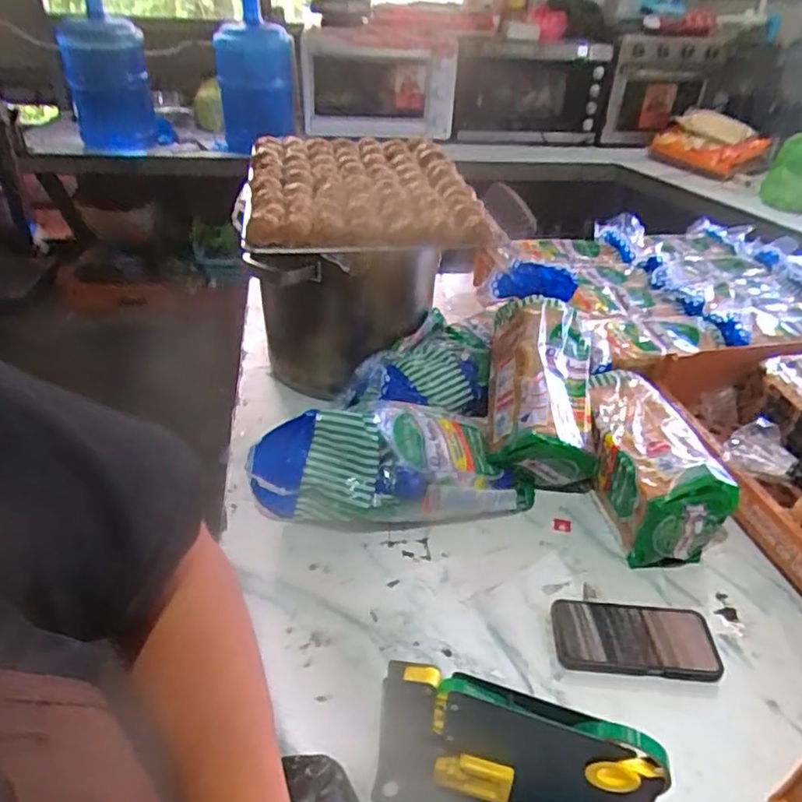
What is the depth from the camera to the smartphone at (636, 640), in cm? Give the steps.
Edge pixels: (553, 635), (717, 649)
Physical span across the view ≈ 17.5 cm
Apparent span = √((717 - 553)² + (649 - 635)²) = 165 px
Focal length ≈ 620 px
Distance = focal length × physical span / apparent span = 620 × 17.5 / 165 = 65.8 cm
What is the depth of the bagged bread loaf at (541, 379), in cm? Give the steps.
Edge pixels: (534, 294), (544, 488)
Physical span across the view ≈ 27.7 cm
Apparent span = √((544 - 534)² + (488 - 294)²) = 194 px
Distance = focal length × physical span / apparent span = 620 × 27.7 / 194 = 88.5 cm
